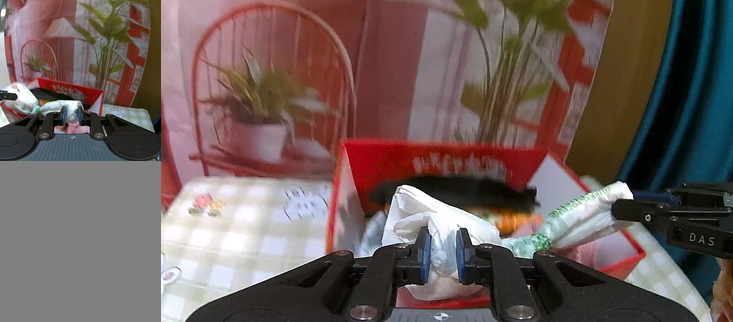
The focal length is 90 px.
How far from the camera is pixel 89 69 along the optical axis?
53.1 cm

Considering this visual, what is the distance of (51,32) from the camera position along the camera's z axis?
1.694 ft

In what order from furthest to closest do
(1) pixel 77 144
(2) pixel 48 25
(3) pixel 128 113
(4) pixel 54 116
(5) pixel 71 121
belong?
(2) pixel 48 25 → (3) pixel 128 113 → (5) pixel 71 121 → (4) pixel 54 116 → (1) pixel 77 144

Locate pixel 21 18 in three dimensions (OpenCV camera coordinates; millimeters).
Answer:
(-483, -543, 540)

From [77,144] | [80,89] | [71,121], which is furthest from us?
[80,89]

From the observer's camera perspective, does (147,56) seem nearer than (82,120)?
No

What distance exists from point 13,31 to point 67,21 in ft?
1.969

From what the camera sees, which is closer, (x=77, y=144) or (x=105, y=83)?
(x=77, y=144)

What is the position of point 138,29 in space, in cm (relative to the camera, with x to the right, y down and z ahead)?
(29.1, -25.4, 34.1)

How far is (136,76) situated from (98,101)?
0.923 ft

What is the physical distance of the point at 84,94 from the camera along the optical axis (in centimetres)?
37.7

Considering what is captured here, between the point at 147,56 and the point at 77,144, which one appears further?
the point at 147,56

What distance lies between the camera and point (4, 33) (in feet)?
2.217

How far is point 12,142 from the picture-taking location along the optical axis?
0.036m

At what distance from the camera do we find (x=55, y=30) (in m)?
0.502

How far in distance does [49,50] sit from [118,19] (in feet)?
1.538

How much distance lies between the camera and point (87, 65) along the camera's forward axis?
20.70 inches

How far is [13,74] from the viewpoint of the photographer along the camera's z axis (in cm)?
85.9

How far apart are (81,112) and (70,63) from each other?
1.581 ft

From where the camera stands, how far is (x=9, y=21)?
58.9 cm

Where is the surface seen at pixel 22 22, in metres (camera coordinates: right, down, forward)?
(-0.466, -0.499, 0.553)

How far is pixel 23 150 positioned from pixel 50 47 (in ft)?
2.012

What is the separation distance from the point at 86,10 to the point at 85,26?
0.320ft
